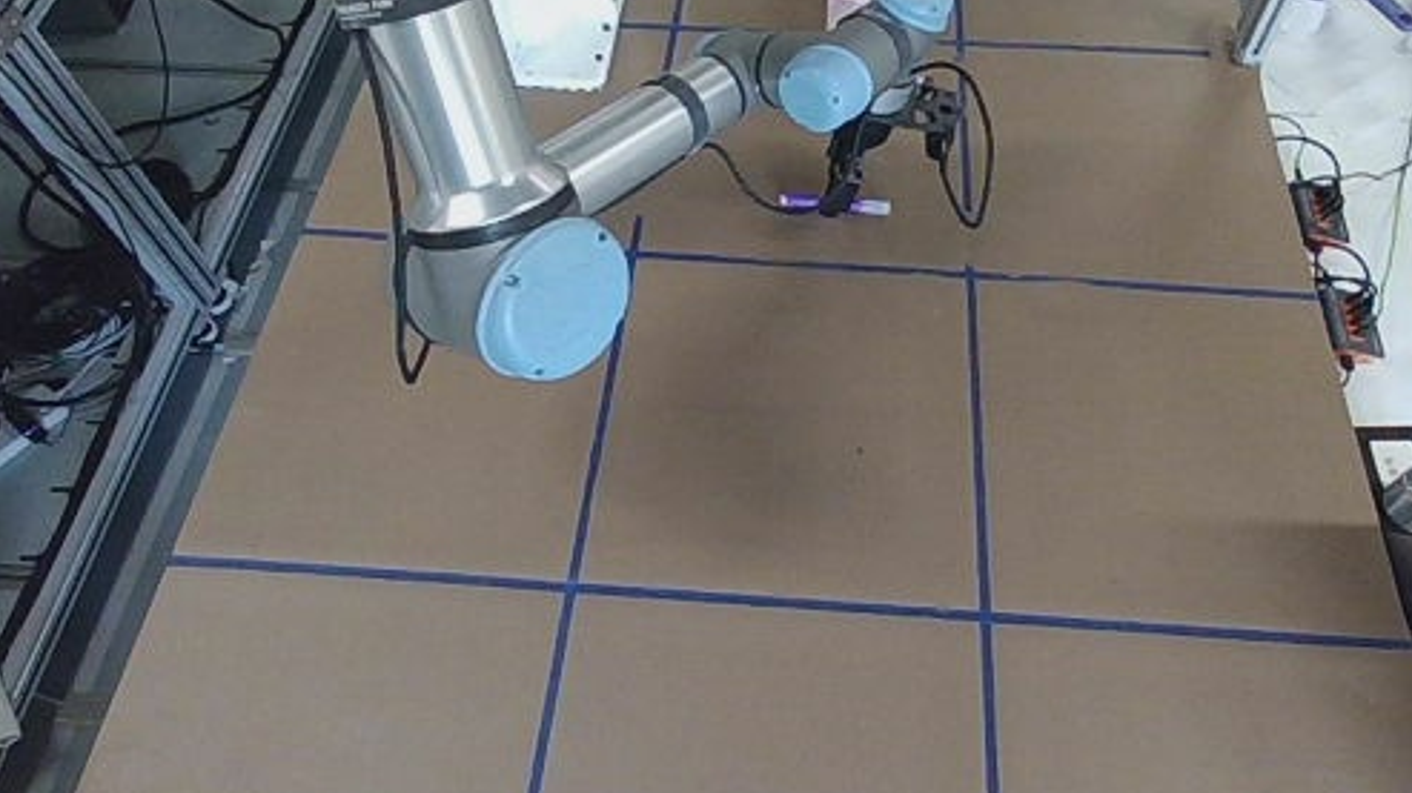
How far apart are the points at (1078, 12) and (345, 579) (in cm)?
118.8
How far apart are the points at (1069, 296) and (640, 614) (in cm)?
59.9
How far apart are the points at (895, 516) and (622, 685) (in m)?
0.308
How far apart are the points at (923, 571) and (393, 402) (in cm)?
58.8
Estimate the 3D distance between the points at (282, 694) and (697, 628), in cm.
38.1
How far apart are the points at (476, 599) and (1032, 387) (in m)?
0.614
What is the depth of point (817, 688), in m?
0.970
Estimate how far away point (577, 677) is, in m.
0.976
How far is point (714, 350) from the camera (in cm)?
117.9
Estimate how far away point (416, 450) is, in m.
1.111
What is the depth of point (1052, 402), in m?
1.145
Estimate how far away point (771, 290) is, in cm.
122.5
